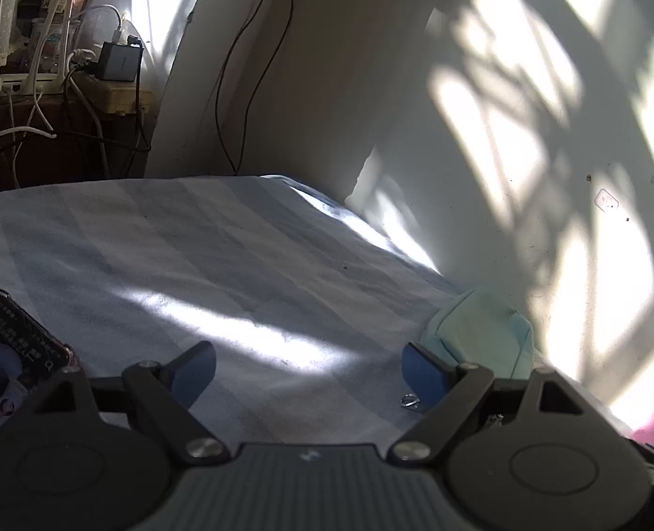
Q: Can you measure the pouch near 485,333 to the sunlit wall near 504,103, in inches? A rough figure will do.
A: 11
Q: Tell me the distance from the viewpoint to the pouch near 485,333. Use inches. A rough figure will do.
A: 12
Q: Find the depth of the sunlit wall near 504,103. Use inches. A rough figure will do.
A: 15
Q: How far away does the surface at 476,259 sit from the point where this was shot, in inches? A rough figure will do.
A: 18
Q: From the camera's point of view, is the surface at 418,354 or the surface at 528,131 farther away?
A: surface at 528,131
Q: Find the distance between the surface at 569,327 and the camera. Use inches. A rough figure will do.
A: 16
